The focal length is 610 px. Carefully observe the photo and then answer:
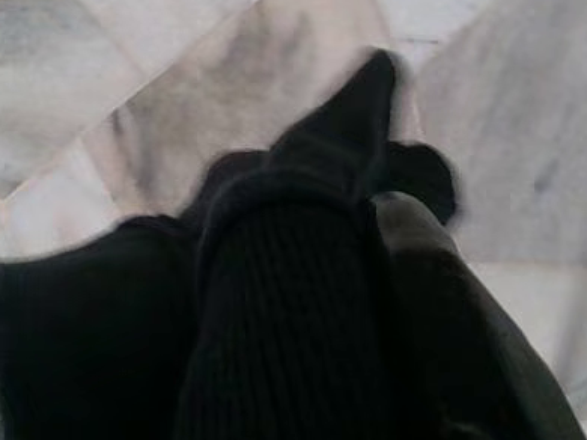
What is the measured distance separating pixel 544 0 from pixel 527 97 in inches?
4.29

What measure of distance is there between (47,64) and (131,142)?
137 millimetres

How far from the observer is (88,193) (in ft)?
2.21

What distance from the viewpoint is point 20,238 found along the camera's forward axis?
2.204 ft

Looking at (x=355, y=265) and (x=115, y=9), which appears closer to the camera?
(x=355, y=265)

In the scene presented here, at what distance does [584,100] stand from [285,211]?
2.292 feet

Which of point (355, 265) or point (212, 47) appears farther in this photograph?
point (212, 47)

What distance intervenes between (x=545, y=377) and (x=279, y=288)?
32mm

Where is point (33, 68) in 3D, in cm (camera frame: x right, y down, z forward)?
(-29.9, -17.4, 67.9)

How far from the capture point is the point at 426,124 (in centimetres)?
67.9

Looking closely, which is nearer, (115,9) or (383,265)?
(383,265)

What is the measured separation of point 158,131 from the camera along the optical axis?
26.63 inches

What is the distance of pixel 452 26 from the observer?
2.240 feet

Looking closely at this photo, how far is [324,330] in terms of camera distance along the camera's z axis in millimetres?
61

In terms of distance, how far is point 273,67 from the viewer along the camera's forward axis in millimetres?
679

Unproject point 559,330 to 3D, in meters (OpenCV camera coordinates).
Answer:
(0.280, 0.117, 0.675)

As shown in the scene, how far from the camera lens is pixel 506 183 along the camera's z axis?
0.68 metres

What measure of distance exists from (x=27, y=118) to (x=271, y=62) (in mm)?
286

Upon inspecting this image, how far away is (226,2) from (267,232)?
666 mm

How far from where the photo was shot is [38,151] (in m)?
0.68

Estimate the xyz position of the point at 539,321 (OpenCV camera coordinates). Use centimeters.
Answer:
(26.0, 10.7, 67.5)
